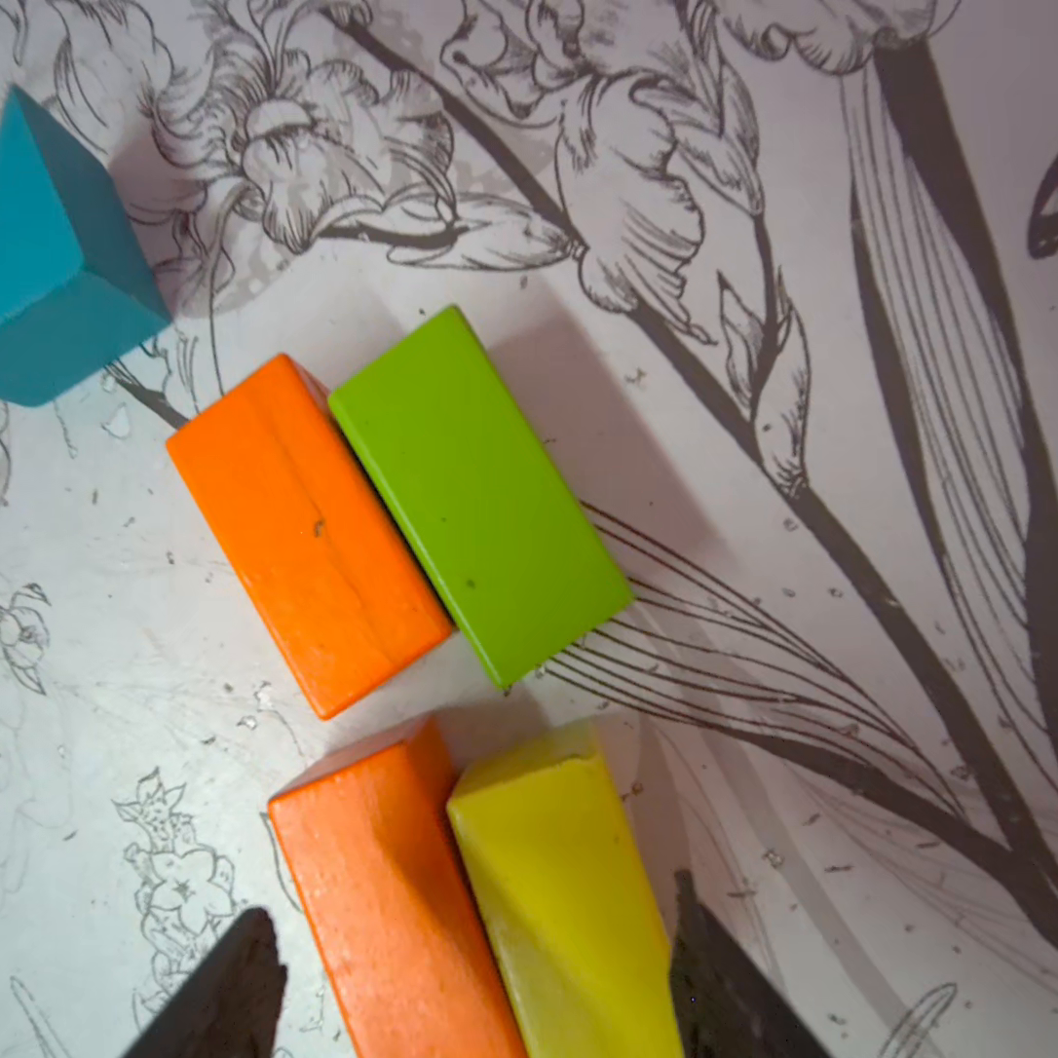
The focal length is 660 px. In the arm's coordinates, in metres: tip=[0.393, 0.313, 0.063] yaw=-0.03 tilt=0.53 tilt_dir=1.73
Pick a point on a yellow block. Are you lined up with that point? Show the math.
Yellow block: pixel (535, 810)
Spot straight below the gripper: (490, 874)
Error right in the picture: about 0.009 m
Error up in the picture: about 0.011 m
Picture right, in the arm's axes = (cos(yaw), sin(yaw)) = (cos(-0.03), sin(-0.03)) = (1.000, -0.030)
Picture up, in the arm's axes = (-sin(yaw), cos(yaw)) = (0.030, 1.000)
Move = error right * picture right + error up * picture up = 0.009 * (1.000, -0.030) + 0.011 * (0.030, 1.000) = (0.009, 0.011) m
Goal = tip + move = (0.393, 0.313) + (0.009, 0.011) = (0.402, 0.324) m
Length of the move = sqrt(0.009^2 + 0.011^2) = 0.014 m
Lined up (within 0.02 m)? 0.014 < 0.02, so yes
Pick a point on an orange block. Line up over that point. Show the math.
Orange block: pixel (354, 615)
Spot straight below the gripper: (490, 874)
Error right in the picture: about -0.025 m
Error up in the picture: about 0.045 m
Picture right, in the arm's axes = (cos(yaw), sin(yaw)) = (cos(-0.03), sin(-0.03)) = (1.000, -0.030)
Picture up, in the arm's axes = (-sin(yaw), cos(yaw)) = (0.030, 1.000)
Move = error right * picture right + error up * picture up = -0.025 * (1.000, -0.030) + 0.045 * (0.030, 1.000) = (-0.024, 0.046) m
Goal = tip + move = (0.393, 0.313) + (-0.024, 0.046) = (0.369, 0.359) m
Length of the move = sqrt((-0.024)^2 + 0.046^2) = 0.052 m
Lined up before moving (within 0.02 m)? 0.052 >= 0.02, so no
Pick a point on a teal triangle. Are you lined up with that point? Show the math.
Teal triangle: pixel (55, 298)
Spot straight below the gripper: (490, 874)
Error right in the picture: about -0.088 m
Error up in the picture: about 0.104 m
Picture right, in the arm's axes = (cos(yaw), sin(yaw)) = (cos(-0.03), sin(-0.03)) = (1.000, -0.030)
Picture up, in the arm's axes = (-sin(yaw), cos(yaw)) = (0.030, 1.000)
Move = error right * picture right + error up * picture up = -0.088 * (1.000, -0.030) + 0.104 * (0.030, 1.000) = (-0.085, 0.107) m
Goal = tip + move = (0.393, 0.313) + (-0.085, 0.107) = (0.308, 0.420) m
Length of the move = sqrt((-0.085)^2 + 0.107^2) = 0.137 m
Lined up (within 0.02 m)? 0.137 >= 0.02, so no
